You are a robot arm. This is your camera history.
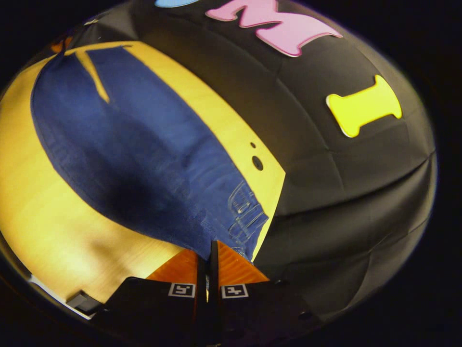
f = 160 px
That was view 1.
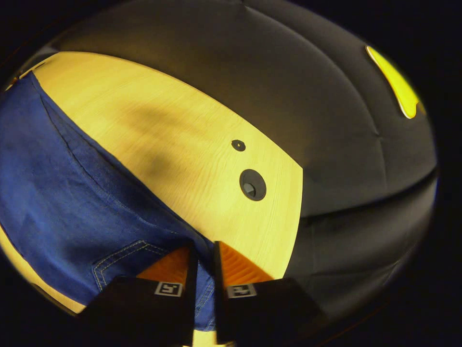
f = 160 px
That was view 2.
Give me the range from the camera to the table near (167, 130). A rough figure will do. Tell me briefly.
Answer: About 17 centimetres from the camera.
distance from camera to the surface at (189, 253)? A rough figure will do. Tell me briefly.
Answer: 10 centimetres.
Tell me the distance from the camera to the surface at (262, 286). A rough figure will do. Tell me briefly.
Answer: 6 centimetres.
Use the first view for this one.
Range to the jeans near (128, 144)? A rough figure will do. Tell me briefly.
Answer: Looks like 20 centimetres.
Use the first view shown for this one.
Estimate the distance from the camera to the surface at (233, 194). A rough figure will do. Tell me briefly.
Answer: Estimated at 32 centimetres.
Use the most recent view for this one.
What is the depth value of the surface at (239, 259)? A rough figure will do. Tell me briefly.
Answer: 10 centimetres.
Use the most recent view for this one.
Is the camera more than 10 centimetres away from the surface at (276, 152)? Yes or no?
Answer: Yes.
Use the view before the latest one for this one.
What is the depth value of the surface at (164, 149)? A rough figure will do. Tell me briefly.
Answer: Maybe 24 centimetres.
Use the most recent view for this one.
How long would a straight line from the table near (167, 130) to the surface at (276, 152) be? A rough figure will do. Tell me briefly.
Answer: Around 21 centimetres, point to point.
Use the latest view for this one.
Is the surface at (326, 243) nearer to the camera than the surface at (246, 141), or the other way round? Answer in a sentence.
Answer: It looks like the surface at (246, 141) is nearer.
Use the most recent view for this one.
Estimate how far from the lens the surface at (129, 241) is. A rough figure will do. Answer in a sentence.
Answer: I'd estimate 9 centimetres.
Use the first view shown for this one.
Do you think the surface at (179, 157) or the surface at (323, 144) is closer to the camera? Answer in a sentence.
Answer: The surface at (179, 157) is closest.
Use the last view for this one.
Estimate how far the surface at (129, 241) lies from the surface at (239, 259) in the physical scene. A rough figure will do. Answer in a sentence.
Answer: It's about 9 centimetres.
